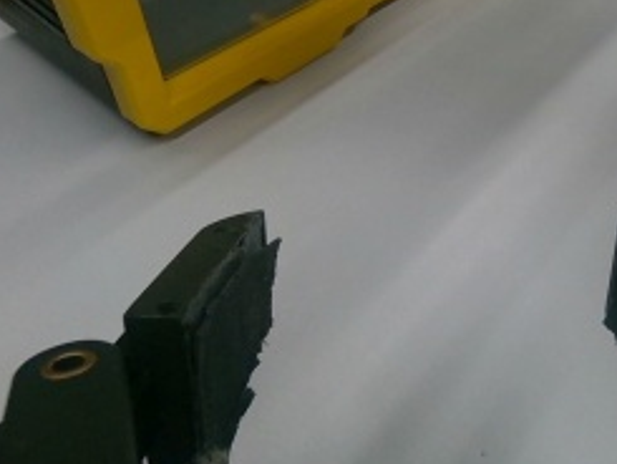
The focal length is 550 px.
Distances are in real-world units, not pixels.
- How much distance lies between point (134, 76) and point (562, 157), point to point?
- 20.5cm
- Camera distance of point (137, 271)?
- 23.7cm
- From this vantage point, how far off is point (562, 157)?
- 26.2cm
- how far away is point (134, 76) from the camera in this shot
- 24.4cm
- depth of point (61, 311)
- 22.8cm
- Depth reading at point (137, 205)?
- 25.8cm
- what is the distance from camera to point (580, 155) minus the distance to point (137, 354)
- 19.1cm
